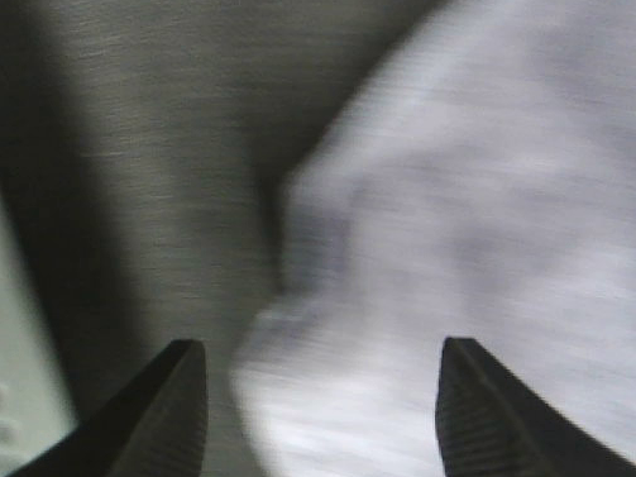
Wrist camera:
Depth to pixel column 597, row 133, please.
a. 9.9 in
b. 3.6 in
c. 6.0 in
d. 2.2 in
c
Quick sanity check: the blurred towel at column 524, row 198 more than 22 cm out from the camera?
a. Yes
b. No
b
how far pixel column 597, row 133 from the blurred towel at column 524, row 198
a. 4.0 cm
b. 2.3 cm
b
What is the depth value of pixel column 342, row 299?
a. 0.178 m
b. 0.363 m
a
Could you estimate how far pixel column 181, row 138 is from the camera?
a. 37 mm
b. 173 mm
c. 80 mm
b
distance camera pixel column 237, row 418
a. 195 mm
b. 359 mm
a
